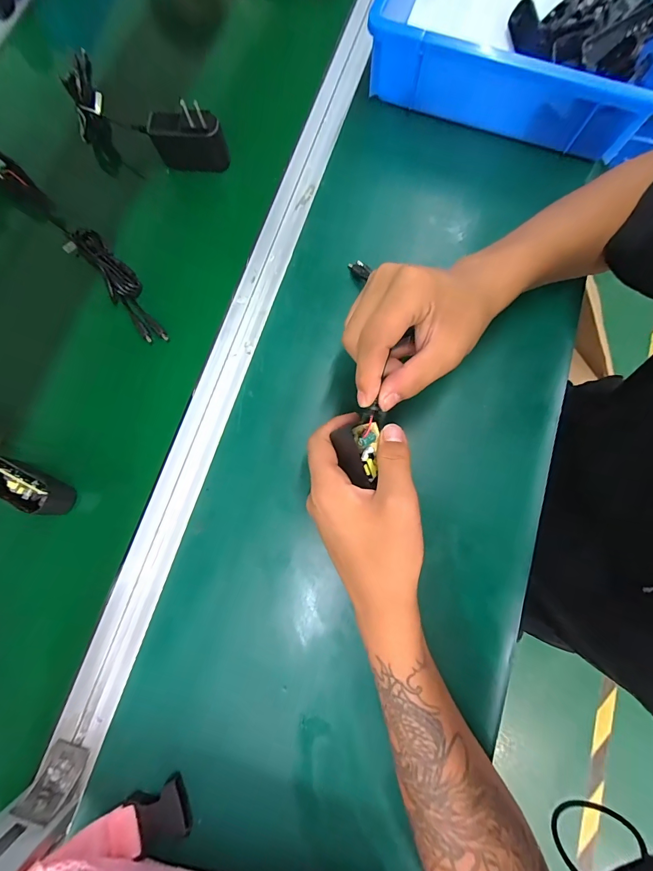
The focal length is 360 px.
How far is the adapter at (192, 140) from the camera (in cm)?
38.6
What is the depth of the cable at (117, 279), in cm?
37.5
